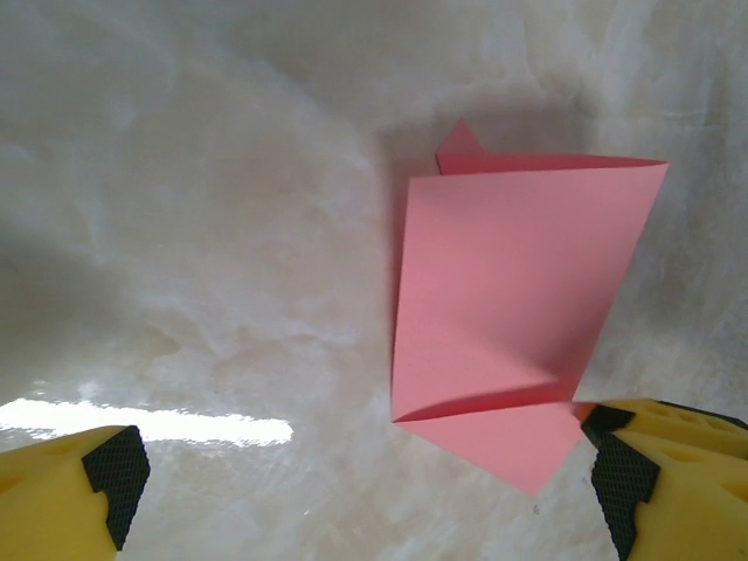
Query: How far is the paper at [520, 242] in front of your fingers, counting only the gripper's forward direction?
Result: Estimated 83 millimeters.
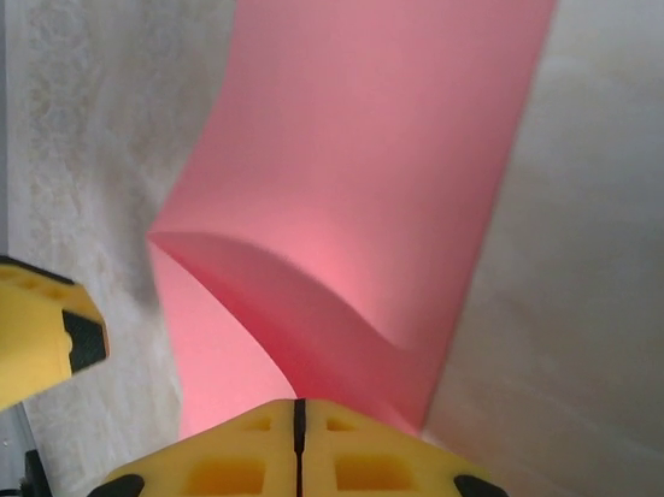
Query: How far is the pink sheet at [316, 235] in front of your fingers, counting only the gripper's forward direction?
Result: Estimated 42 millimeters.
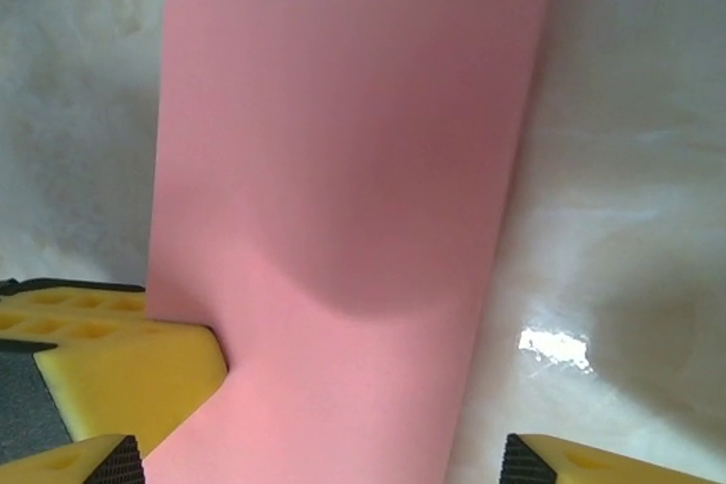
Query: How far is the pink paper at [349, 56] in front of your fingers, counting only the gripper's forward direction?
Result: Estimated 46 millimeters.
